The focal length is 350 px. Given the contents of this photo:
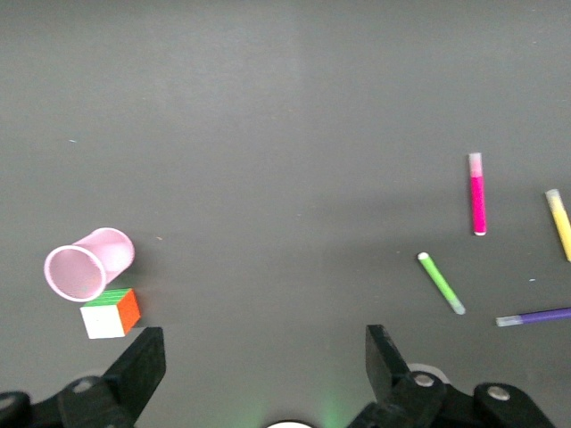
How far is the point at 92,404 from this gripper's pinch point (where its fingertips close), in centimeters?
8.1

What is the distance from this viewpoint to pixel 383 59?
0.492 meters

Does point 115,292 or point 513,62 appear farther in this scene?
point 115,292

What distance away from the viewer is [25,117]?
53.6 centimetres

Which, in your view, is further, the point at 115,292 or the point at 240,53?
the point at 115,292

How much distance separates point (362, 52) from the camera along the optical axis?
490 mm

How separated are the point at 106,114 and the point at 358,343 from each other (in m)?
0.568

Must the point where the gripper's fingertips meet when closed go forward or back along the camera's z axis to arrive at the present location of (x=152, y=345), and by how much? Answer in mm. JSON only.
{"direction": "back", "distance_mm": 27}

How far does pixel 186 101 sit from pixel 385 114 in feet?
0.980

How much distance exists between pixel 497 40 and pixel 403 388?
546 mm

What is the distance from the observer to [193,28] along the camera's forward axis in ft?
1.610

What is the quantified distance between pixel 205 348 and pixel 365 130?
475 mm

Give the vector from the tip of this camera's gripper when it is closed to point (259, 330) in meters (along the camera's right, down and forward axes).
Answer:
(-0.042, 0.141, 0.458)

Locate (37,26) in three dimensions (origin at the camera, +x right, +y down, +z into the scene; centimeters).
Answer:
(-36.4, -27.9, 50.0)

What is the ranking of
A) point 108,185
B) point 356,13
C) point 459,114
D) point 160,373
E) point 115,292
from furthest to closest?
point 115,292 > point 108,185 > point 459,114 > point 356,13 > point 160,373

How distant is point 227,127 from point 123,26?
20.3 centimetres

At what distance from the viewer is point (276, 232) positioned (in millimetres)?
570

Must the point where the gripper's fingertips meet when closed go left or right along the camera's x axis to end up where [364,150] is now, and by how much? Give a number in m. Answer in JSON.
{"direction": "right", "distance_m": 0.127}

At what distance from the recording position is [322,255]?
57.8cm

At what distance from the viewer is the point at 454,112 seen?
0.508 metres

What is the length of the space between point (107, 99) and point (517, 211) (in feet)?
2.174

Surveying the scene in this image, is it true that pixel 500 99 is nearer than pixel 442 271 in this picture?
Yes

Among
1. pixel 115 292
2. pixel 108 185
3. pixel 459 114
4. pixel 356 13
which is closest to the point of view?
pixel 356 13

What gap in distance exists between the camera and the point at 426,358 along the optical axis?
623 mm

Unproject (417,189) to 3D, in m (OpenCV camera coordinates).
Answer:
(0.202, -0.045, 0.541)

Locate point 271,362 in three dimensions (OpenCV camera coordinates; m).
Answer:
(-0.031, 0.269, 0.640)

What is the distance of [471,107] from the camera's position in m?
0.505
